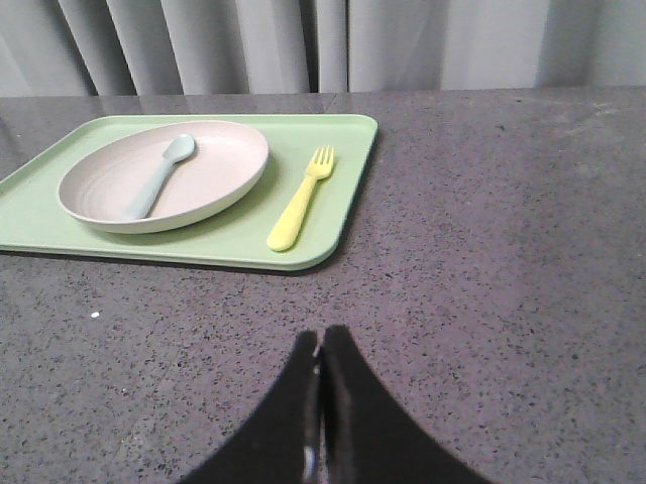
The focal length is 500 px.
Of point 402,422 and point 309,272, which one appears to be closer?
point 402,422

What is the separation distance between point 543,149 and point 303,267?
0.274 metres

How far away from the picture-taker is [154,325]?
0.343 m

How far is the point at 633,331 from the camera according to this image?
29.3 centimetres

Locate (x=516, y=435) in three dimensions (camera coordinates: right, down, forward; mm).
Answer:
(98, 102, 250)

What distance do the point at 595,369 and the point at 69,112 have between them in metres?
0.724

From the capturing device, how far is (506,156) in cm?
47.6

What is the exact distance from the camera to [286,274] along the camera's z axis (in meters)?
0.371

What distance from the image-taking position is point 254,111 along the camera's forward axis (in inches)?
25.56

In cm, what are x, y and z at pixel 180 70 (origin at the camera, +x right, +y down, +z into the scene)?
(-20.2, -23.2, 72.2)

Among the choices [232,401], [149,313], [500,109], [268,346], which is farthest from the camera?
[500,109]

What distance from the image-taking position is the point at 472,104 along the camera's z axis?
58.4cm

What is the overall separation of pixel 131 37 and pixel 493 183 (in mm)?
555

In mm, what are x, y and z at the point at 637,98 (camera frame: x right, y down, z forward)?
(346, -144, 546)

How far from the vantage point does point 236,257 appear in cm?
37.6

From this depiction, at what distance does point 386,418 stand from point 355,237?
12.76 inches

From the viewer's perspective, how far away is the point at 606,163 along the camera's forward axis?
44.5cm

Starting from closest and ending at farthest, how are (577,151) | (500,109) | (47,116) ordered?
(577,151) → (500,109) → (47,116)

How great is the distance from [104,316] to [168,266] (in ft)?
0.197

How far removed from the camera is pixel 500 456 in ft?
0.795

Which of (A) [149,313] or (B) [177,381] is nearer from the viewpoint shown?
(B) [177,381]

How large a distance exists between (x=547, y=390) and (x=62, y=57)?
785 mm

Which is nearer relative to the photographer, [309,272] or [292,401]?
[292,401]
